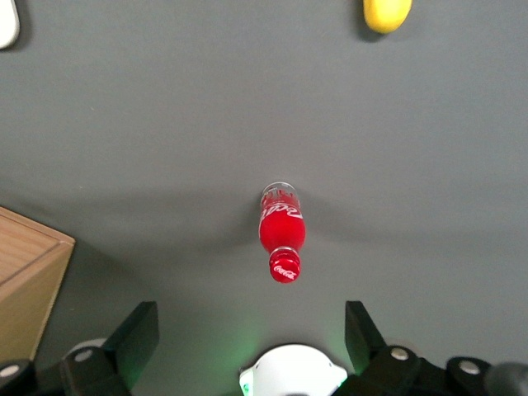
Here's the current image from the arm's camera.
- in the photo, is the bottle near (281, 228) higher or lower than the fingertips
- The bottle near (281, 228) is higher in the photo.
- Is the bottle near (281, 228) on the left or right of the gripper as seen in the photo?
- To grasp the bottle near (281, 228), the jaws have to slide right.
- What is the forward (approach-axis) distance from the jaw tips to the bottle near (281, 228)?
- Along the tool axis, the bottle near (281, 228) sits beyond the tool tip by 17.2 cm.
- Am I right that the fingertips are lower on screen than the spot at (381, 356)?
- No.
